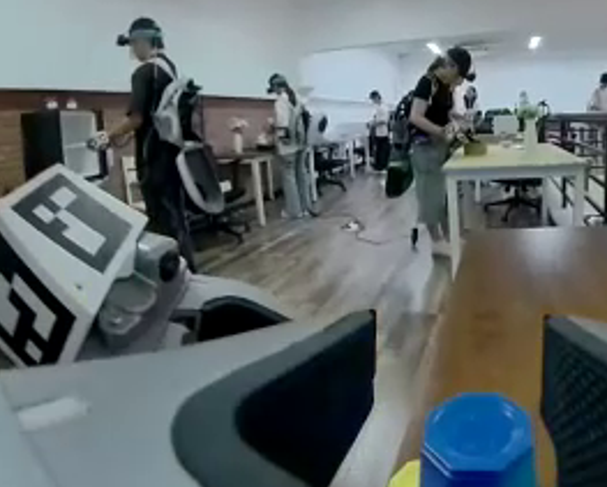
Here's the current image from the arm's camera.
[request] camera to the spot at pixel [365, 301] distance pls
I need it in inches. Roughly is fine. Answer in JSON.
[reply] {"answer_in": 83}
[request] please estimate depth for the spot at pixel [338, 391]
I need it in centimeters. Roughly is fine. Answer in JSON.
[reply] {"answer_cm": 9}
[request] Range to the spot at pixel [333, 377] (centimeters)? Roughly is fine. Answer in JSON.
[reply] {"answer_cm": 9}
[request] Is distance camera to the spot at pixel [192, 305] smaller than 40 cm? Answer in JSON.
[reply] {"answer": true}
